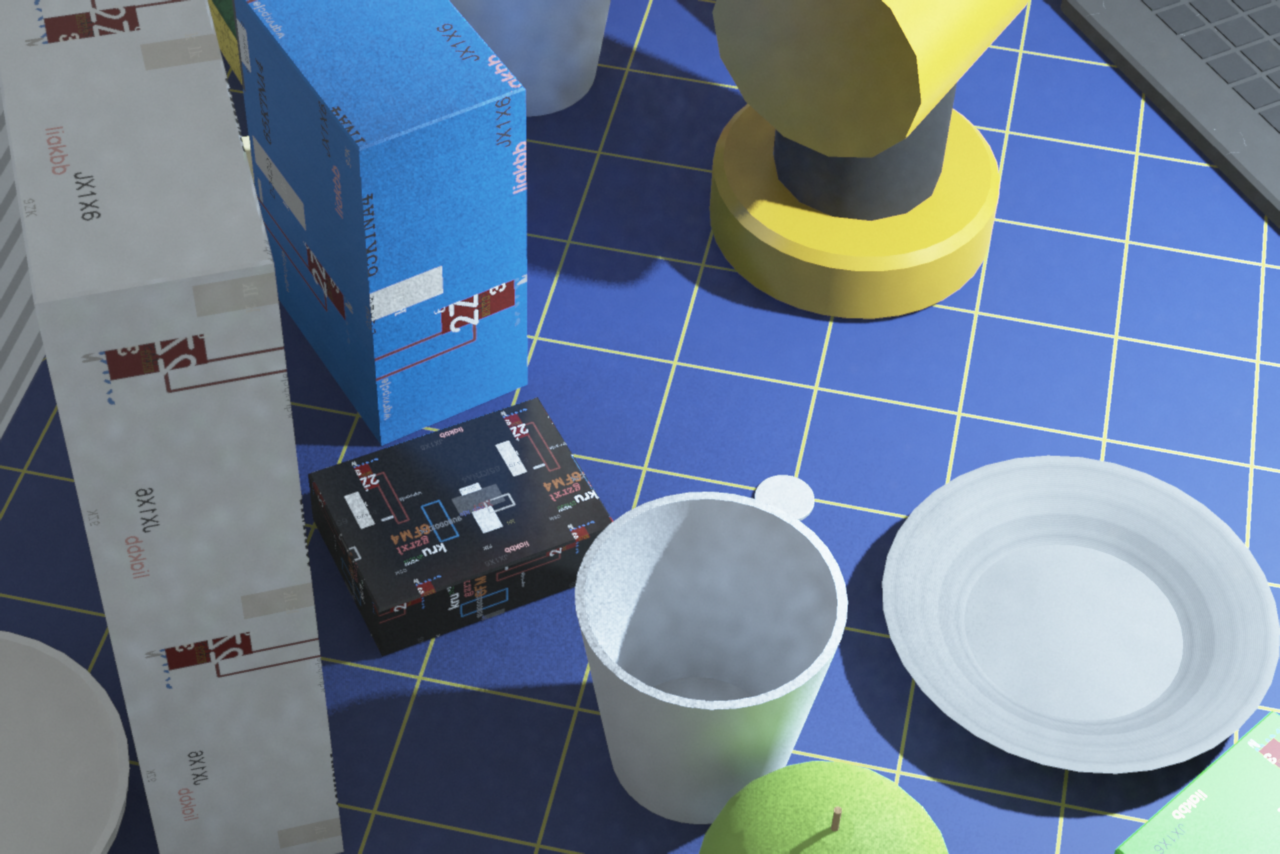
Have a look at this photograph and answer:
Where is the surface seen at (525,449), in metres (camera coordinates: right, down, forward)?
(-0.042, 0.008, 0.877)

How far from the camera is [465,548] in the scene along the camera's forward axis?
0.845 meters

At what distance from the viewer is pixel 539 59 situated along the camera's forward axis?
101.2cm

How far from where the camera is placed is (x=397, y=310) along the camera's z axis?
863 mm

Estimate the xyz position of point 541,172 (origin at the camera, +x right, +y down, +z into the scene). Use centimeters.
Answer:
(-4.2, -11.0, 101.8)

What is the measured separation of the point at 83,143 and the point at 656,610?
0.939 ft

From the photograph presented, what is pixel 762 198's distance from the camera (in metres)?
0.960

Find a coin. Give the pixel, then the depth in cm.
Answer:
(787, 495), 90.0 cm

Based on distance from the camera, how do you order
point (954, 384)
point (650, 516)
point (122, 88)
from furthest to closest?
point (954, 384) > point (650, 516) > point (122, 88)

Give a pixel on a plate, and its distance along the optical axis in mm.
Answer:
[1081,614], 864 mm

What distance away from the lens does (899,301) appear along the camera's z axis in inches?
37.64

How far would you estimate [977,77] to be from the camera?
42.09 inches

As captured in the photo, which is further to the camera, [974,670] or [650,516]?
[974,670]

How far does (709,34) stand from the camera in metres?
1.083

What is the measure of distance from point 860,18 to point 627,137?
198 mm

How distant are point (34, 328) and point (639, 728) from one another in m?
1.518

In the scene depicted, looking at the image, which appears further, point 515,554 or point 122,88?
point 515,554

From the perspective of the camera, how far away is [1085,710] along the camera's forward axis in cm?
83.6

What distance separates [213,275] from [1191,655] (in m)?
0.422
